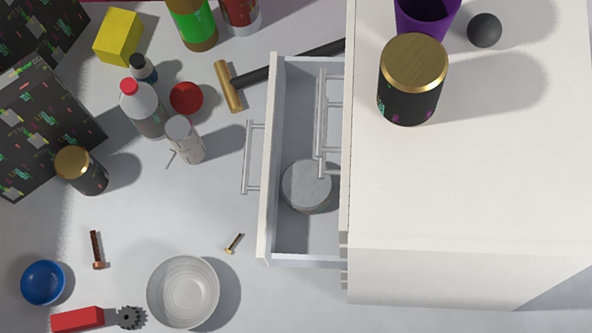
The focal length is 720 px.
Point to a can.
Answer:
[80, 170]

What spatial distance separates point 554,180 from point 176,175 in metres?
0.772

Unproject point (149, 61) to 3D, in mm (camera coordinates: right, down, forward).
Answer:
(-285, -204, 1405)

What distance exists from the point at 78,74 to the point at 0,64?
6.85 inches

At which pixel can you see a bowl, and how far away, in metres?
[182, 292], 1.325 metres

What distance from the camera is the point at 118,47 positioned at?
4.691 feet

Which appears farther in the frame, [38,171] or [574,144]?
[38,171]

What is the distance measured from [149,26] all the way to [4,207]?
46.6 centimetres

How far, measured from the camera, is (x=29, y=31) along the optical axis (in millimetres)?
1361

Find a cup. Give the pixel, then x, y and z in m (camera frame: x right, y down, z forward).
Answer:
[426, 14], at (0.163, -0.189, 0.902)

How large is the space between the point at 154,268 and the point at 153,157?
0.771ft

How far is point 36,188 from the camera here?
1410 mm

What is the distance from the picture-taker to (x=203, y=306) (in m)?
1.312

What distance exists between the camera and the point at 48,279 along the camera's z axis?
1349 mm

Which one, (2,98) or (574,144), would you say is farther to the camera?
(2,98)

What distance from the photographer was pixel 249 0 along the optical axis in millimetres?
1376

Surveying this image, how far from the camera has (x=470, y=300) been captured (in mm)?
1181

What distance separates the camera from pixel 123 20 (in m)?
1.448

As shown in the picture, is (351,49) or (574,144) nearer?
(574,144)

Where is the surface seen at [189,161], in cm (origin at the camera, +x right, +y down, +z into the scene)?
(-20.4, -0.9, 138.3)
